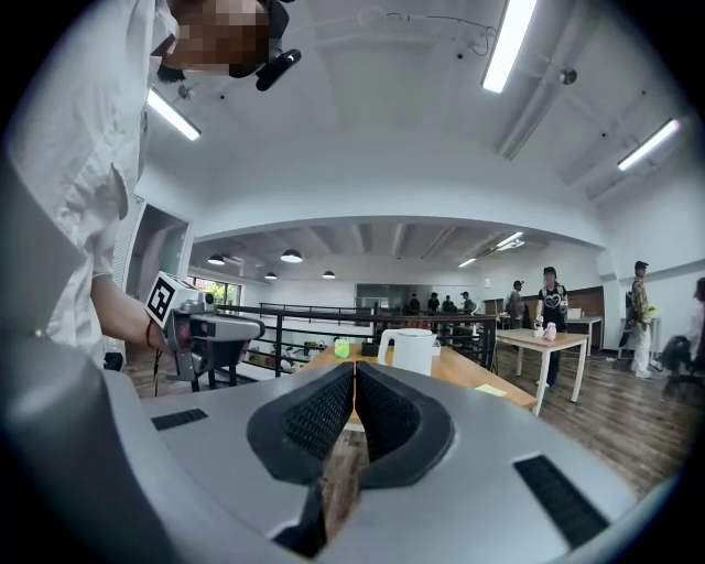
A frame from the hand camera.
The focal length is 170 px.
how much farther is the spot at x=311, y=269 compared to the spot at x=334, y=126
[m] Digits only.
5.35
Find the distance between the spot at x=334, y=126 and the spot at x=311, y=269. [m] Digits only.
5.89
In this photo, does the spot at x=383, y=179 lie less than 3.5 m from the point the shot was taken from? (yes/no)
Yes
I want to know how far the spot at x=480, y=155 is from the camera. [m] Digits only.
1.82
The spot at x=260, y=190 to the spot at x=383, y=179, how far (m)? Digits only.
1.85
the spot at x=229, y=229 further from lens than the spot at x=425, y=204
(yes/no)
Yes
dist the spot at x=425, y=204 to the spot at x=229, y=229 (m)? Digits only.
2.84
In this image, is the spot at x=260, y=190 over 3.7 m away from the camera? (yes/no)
No
